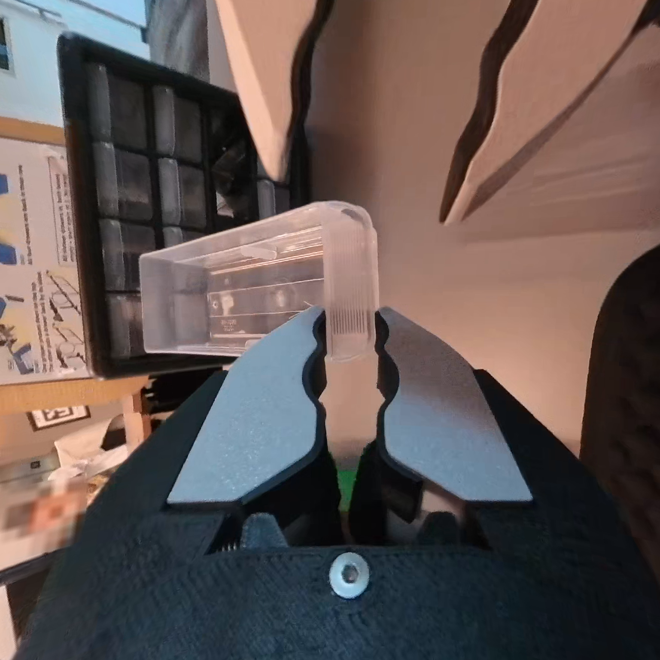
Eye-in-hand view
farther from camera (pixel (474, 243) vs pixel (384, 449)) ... pixel (474, 243)
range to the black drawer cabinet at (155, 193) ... 32.2 cm
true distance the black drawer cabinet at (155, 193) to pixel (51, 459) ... 562.4 cm
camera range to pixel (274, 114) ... 8.9 cm
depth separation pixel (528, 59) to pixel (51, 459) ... 446.8 cm
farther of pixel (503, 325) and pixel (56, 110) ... pixel (56, 110)
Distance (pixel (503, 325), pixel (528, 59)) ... 17.5 cm
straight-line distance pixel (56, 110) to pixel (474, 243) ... 498.8 cm
